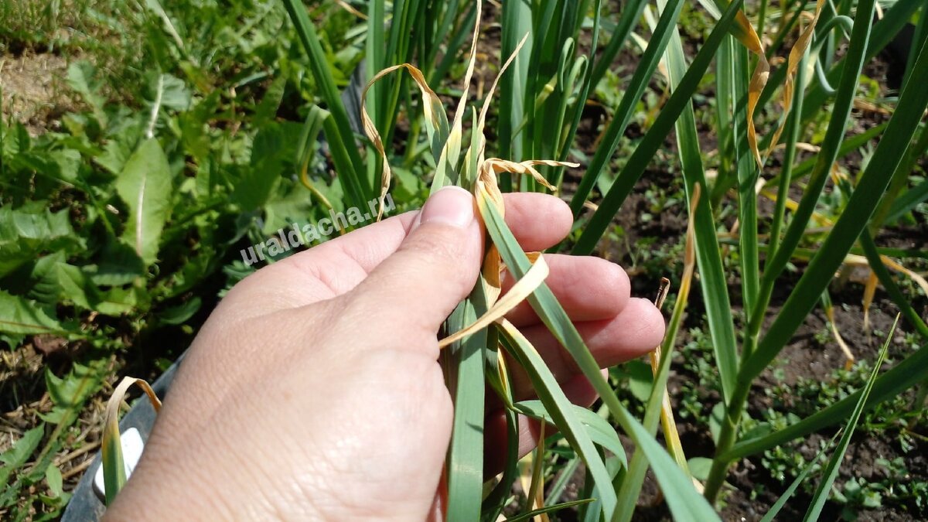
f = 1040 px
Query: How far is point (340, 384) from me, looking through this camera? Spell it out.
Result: Thirty-five centimetres
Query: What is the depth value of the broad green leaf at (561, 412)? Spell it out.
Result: Thirty-three centimetres
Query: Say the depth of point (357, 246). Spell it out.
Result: Forty-four centimetres
